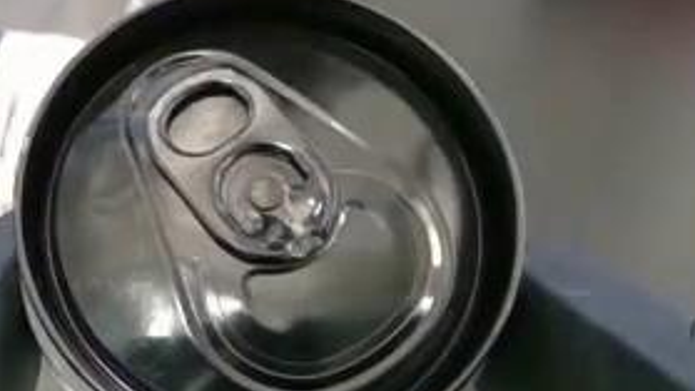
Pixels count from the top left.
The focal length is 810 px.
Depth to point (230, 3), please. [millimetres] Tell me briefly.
In camera coordinates, point (230, 3) has a depth of 96 mm.
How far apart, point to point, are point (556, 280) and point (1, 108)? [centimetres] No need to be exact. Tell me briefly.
Taking depth into account, point (556, 280) and point (1, 108) are 32 cm apart.
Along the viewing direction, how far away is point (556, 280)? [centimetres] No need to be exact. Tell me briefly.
The depth of point (556, 280) is 9 cm.
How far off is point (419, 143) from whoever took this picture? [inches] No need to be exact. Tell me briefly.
Point (419, 143) lies at roughly 4 in from the camera.
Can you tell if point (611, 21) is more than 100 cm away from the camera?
no
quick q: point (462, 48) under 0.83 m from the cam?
yes
